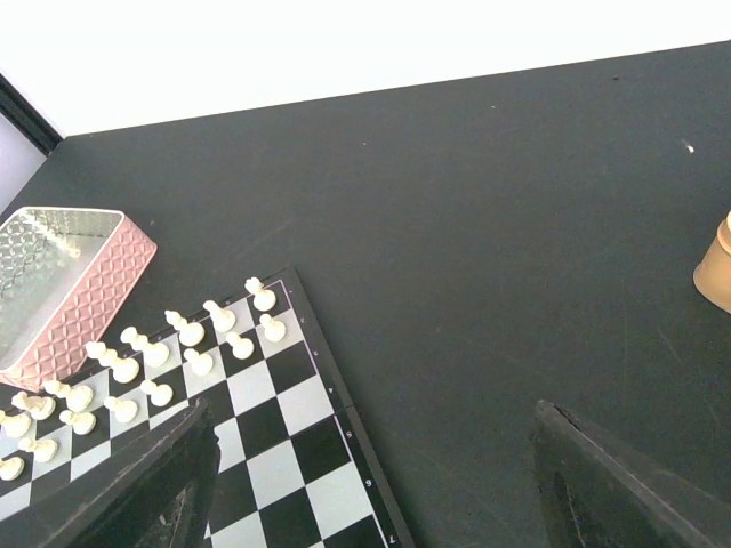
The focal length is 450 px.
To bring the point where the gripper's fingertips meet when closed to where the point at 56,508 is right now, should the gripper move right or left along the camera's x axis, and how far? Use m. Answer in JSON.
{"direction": "left", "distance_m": 0.041}

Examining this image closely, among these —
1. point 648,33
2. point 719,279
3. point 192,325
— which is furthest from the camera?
point 648,33

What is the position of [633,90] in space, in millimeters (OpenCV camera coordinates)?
(255, -173, 414)

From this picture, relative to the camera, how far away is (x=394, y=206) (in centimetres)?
40.6

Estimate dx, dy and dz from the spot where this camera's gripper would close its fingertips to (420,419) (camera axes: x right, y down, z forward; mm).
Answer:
(36, 60, 192)

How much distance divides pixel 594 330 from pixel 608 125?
212 millimetres

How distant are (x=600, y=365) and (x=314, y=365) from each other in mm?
186

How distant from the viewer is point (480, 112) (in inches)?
17.87

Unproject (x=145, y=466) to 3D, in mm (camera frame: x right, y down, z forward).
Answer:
(-32, 29, 67)

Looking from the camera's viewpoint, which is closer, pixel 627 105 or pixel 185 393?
pixel 185 393

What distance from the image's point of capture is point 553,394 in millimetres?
275

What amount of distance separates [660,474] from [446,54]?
20.63 inches

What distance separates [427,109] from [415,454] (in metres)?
0.357

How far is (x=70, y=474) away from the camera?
1.029ft

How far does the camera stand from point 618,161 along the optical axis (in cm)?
36.9

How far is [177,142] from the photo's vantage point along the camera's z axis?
0.587 m

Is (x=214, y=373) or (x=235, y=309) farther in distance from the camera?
(x=235, y=309)

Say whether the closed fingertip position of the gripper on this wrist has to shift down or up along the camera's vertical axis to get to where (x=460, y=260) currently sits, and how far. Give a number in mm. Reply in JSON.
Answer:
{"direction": "up", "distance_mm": 45}

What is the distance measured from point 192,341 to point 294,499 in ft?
0.491

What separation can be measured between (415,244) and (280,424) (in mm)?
177

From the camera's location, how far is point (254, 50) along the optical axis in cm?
53.9

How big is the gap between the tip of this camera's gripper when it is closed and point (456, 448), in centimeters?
19.8

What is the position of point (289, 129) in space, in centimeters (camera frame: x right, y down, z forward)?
(-8.5, -17.3, 53.0)

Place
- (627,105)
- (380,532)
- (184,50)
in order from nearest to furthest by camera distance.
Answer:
(380,532) → (627,105) → (184,50)

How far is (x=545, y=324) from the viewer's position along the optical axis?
0.302 m

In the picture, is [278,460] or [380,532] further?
[278,460]

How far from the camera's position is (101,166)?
0.606m
